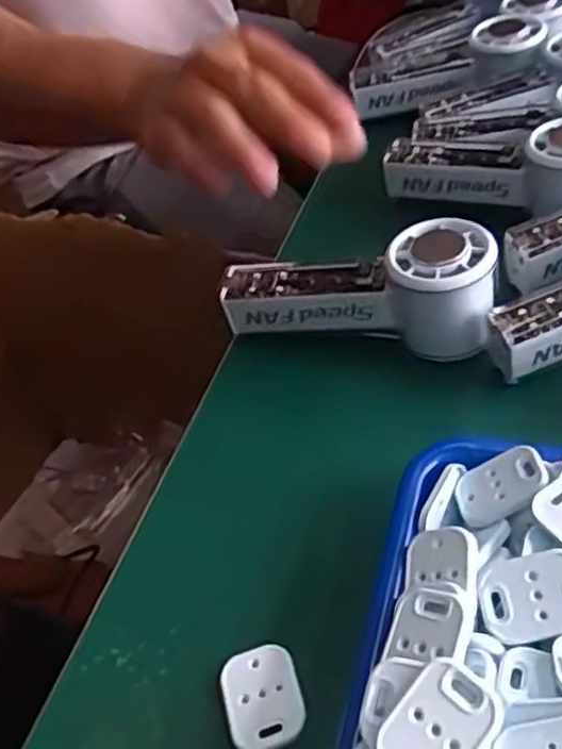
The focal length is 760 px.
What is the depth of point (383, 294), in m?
0.39
